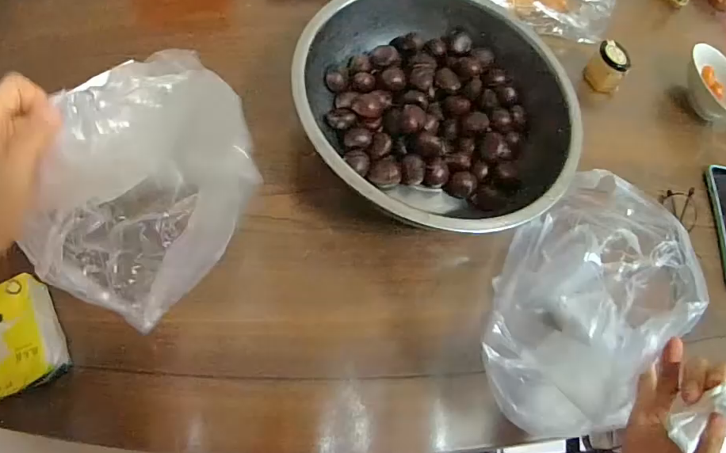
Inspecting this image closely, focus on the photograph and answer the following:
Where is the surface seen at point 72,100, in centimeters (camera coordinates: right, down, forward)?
(-16.0, -7.3, 23.2)

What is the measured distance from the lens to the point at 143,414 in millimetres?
358

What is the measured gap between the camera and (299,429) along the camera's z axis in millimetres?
372

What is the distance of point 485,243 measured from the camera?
46.5 centimetres

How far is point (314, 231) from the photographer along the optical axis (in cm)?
43.6

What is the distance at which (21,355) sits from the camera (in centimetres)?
30.3

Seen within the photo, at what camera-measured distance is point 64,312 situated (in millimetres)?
367

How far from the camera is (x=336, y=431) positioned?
37.7 centimetres

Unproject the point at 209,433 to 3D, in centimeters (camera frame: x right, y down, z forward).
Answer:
(-12.0, 17.4, 36.5)

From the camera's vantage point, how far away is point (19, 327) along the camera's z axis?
0.309 metres

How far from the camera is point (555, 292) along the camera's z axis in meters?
0.391
